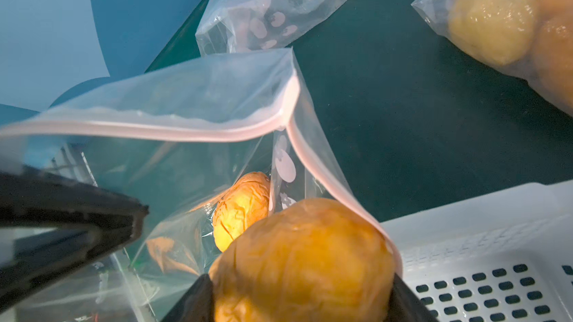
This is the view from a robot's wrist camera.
> For the bag at column 532, row 19, what's the left/right correction for the gripper (centimetres)? Tell me briefly.
About 20.2 centimeters to the right, I think.
> Report the bag at column 532, row 19's offset above or below the gripper's aim line in the gripper's own frame. Report lengths in centimetres. Tell me briefly.
10.1 centimeters up in the wrist view.
> what's the forward distance to the bag at column 532, row 19 from the fingertips along the gripper's pointing direction
Report lengths in centimetres. Tell me briefly.
About 16.2 centimeters along the axis.
